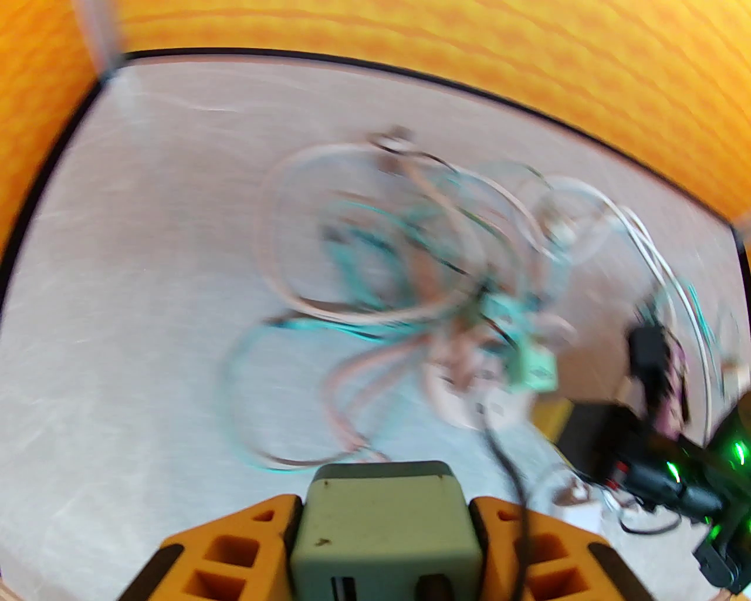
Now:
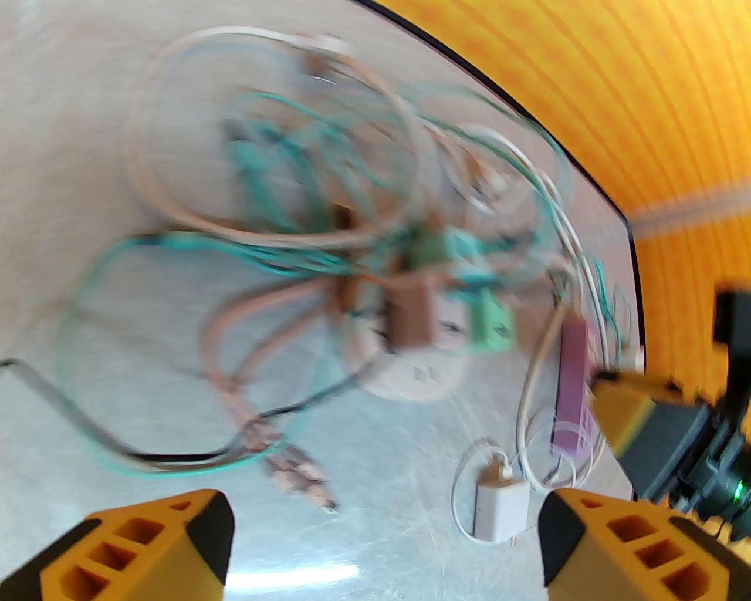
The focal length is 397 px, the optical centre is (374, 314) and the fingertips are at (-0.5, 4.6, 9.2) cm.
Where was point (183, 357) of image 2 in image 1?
[307, 403]
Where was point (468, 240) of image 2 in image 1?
[507, 303]
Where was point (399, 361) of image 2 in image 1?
[465, 400]
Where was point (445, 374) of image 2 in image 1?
[507, 408]
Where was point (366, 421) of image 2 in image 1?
[448, 447]
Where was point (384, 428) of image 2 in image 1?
[463, 453]
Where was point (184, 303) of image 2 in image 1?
[307, 366]
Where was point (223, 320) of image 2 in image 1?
[336, 377]
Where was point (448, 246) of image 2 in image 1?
[488, 311]
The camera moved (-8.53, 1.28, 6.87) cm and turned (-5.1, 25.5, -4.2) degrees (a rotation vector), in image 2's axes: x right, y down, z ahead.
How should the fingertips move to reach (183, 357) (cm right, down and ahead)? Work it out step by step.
Same point in image 1: (307, 403)
Lens distortion: too large to triangulate
Estimated depth ≈ 19.3 cm
Right of the camera ≈ -10.3 cm
Down from the camera ≈ 2.3 cm
From the fingertips = (right, down, depth) - fingertips = (-10.3, 2.3, 19.3) - (-0.5, 4.6, 9.2) = (-9.8, -2.3, 10.1) cm
Between the fingers? no
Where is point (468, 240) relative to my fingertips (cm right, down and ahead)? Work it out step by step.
Same point in image 1: (507, 303)
Lens distortion: small
With the camera's turn undone = (507, 303) rotated by (5.1, -25.5, 4.2) degrees = (327, 271)
Parallax in x = 327 - 468 = -141 px
Pixels from centre = 327 - 374 = -47 px
Depth = (focal length × move right - pixels from centre × move ahead) / parallax = (397 × (-8.53) - (-47) × 6.87) / (-141) = (-3386.41 - (-322.89)) / (-141) = -3063.52 / (-141) = 21.7 cm
Right of the camera ≈ 5.3 cm
Down from the camera ≈ -4.2 cm
From the fingertips = (right, down, depth) - fingertips = (5.3, -4.2, 21.7) - (-0.5, 4.6, 9.2) = (5.8, -8.8, 12.5) cm
Between the fingers? no
